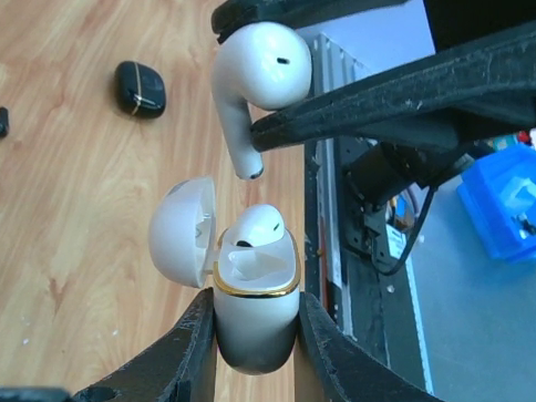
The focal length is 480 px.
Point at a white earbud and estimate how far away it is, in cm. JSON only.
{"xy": [258, 228], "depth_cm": 11.4}
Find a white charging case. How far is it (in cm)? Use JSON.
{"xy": [255, 272], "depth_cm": 11.4}
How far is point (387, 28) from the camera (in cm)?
74.2
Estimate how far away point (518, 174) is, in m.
0.780
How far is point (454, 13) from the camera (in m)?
0.131
